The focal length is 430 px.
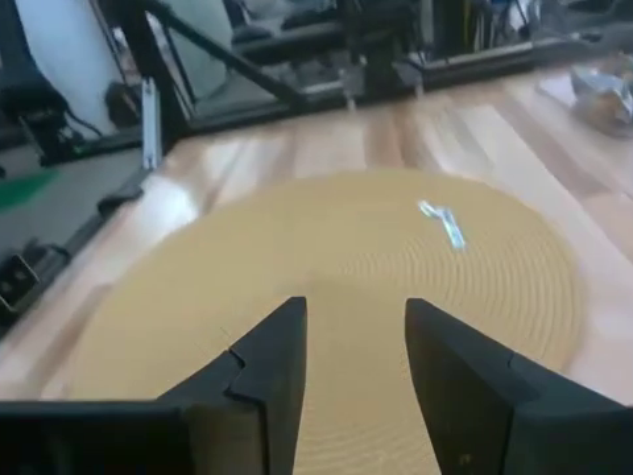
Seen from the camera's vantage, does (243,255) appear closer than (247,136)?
Yes

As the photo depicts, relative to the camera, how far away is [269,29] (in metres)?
1.113

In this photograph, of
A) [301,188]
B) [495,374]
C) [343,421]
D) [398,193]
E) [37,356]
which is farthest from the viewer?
[301,188]

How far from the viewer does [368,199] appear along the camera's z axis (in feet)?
1.415

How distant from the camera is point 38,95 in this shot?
731 millimetres

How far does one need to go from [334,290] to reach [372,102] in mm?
451

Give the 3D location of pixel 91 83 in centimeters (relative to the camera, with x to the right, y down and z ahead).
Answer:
(-204.4, -139.8, 388.6)

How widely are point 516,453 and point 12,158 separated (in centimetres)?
490.8

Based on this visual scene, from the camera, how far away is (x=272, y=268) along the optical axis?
36.8cm

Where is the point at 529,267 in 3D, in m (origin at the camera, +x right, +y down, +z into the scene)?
(0.151, 0.021, 0.302)

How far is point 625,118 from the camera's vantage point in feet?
1.426

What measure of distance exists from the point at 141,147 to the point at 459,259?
63.6 cm

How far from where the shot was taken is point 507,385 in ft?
0.205

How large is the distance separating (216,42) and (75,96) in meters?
3.848

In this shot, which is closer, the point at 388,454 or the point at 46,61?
the point at 388,454

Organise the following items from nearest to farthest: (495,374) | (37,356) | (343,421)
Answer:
(495,374) → (343,421) → (37,356)

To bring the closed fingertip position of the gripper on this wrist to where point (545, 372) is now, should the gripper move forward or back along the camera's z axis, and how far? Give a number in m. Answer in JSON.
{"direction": "back", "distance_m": 0.042}

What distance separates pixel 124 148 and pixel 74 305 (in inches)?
18.04

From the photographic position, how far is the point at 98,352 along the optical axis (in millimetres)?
323

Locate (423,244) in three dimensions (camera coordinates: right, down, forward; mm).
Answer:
(87, 6, 348)

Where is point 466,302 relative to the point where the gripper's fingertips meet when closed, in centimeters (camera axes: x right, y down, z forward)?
(8.9, 2.4, 17.6)

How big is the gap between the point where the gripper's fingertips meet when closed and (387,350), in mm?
169

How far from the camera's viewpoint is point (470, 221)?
362mm

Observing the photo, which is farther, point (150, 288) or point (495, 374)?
point (150, 288)

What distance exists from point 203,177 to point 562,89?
1.622 feet

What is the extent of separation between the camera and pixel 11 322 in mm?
380

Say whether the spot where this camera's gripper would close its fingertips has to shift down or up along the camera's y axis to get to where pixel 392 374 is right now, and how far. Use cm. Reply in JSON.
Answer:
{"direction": "down", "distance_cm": 6.1}
